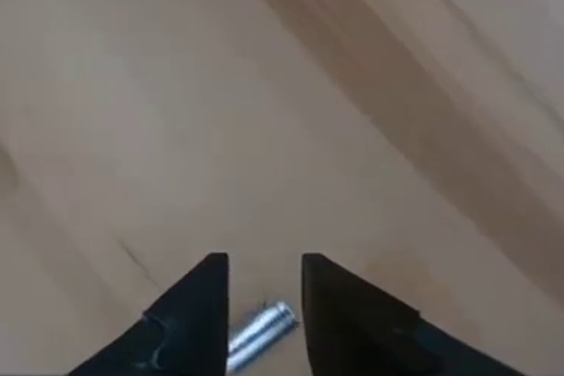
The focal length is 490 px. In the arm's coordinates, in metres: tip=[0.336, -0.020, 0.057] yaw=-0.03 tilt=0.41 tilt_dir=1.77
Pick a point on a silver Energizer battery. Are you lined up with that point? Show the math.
Silver Energizer battery: pixel (269, 324)
Going straight down, the gripper lands at: (262, 247)
Gap right in the picture ~ 0.003 m
Gap up in the picture ~ -0.025 m
Picture right, in the arm's axes = (cos(yaw), sin(yaw)) = (cos(-0.03), sin(-0.03)) = (1.000, -0.030)
Picture up, in the arm's axes = (-sin(yaw), cos(yaw)) = (0.030, 1.000)
Move = gap right * picture right + gap up * picture up = 0.003 * (1.000, -0.030) + (-0.025) * (0.030, 1.000) = (0.002, -0.025) m
New position = tip + move = (0.336, -0.020) + (0.002, -0.025) = (0.338, -0.045) m
Distance to move = sqrt(0.002**2 + (-0.025)**2) = 0.025 m
Lined up (within 0.02 m)? 0.025 >= 0.02, so no
